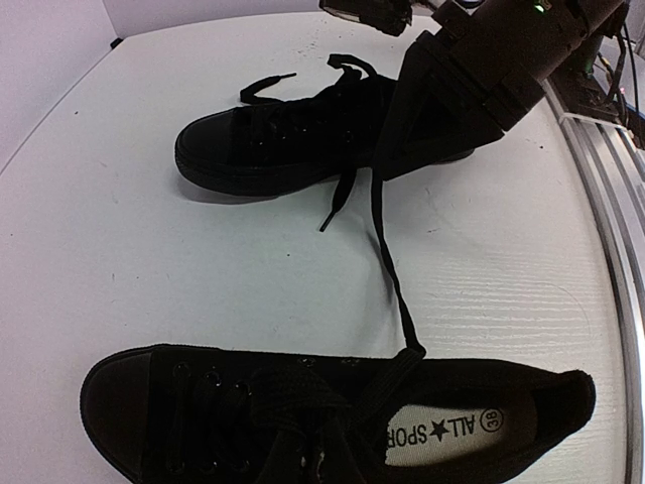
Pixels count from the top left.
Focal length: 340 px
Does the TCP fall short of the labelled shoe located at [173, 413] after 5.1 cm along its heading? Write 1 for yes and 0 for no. 0
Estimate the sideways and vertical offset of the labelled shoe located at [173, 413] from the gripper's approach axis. left 6.5 cm and down 4.5 cm
